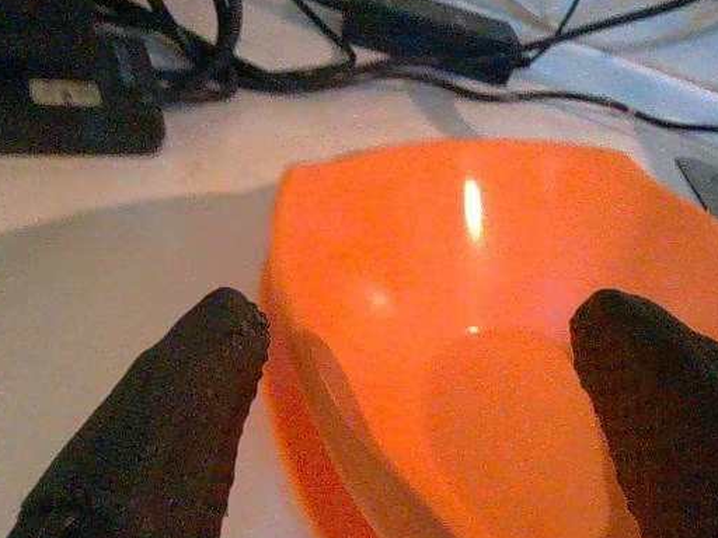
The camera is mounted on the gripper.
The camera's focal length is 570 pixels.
which of the spot at (232, 178) and the spot at (405, 25) does the camera see from farther away
the spot at (405, 25)
which of the spot at (534, 123) and the spot at (481, 346) does the camera see from farther away
the spot at (534, 123)
which of the spot at (17, 122) and the spot at (446, 69) does the camera see from farther away
the spot at (446, 69)
Depth of the spot at (438, 60) from the viewer?
41.1 cm
What's the as-the-crow-flies distance from the spot at (438, 60) to the spot at (232, 178)?
21.9 cm
In the actual world, the spot at (481, 346) is how far from the spot at (405, 25)?
28.0 cm
